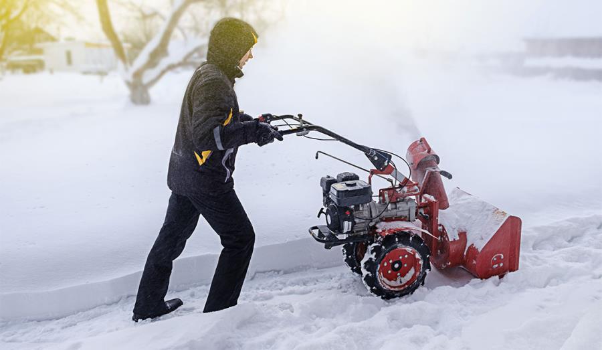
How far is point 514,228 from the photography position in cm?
319

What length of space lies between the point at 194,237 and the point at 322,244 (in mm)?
1044

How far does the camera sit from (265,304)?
305 cm

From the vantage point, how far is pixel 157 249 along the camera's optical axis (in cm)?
291

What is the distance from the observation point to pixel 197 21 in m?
17.2

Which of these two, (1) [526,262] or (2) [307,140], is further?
(2) [307,140]

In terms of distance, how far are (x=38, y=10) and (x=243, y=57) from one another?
16.1 meters

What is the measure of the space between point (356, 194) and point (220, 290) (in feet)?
3.30

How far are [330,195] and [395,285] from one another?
2.42 ft

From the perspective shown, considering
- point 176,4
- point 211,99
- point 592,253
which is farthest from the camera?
point 176,4

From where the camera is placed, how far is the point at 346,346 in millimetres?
2520

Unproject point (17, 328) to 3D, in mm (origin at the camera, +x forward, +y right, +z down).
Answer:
(2996, -1792, 973)

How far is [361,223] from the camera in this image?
10.3ft

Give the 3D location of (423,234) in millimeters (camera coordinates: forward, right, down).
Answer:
(3389, 874, 426)

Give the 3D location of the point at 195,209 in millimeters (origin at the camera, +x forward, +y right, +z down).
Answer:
(2926, -651, 215)

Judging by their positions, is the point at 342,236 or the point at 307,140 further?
the point at 307,140

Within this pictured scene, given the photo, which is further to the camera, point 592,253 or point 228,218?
point 592,253

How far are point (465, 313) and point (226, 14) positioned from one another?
579 inches

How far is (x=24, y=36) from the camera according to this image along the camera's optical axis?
1250 inches

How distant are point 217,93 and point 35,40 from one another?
46.7 metres

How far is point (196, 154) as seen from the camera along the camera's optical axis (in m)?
2.58

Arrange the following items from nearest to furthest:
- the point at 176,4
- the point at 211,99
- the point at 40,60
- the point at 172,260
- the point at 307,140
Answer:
1. the point at 211,99
2. the point at 172,260
3. the point at 307,140
4. the point at 176,4
5. the point at 40,60

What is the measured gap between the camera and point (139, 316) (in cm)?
296
